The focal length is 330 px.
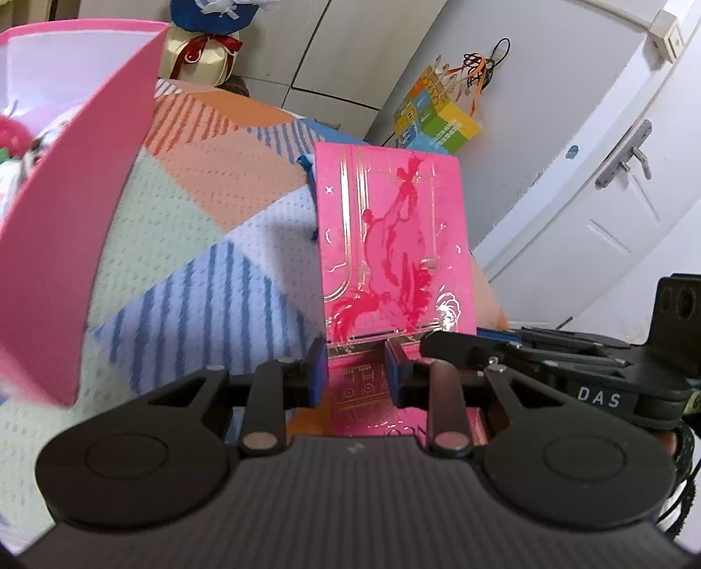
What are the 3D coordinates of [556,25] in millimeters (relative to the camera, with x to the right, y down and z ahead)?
(471, -569, 482)

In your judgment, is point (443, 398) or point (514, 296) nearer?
point (443, 398)

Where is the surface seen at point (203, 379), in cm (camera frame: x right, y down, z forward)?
(-4.6, 3.4, 8.9)

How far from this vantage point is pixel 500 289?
88.7 centimetres

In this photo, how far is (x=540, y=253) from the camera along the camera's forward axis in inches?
30.73

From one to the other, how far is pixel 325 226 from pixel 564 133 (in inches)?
24.16

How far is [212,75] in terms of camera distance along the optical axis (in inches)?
23.31

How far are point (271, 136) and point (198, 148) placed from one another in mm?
102

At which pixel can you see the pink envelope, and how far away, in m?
[396,246], 0.168 m

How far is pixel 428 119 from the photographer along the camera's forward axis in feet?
2.229

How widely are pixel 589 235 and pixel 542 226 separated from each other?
0.780 ft

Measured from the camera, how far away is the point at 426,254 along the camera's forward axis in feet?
0.567

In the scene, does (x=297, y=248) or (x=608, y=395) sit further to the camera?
(x=297, y=248)

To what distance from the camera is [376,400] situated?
157 millimetres

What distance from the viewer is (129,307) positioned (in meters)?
0.161

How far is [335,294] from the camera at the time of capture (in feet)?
0.516

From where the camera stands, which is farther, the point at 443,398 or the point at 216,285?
the point at 216,285

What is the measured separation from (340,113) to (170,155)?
0.892 meters

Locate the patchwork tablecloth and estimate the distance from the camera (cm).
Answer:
(211, 246), 21.8 cm
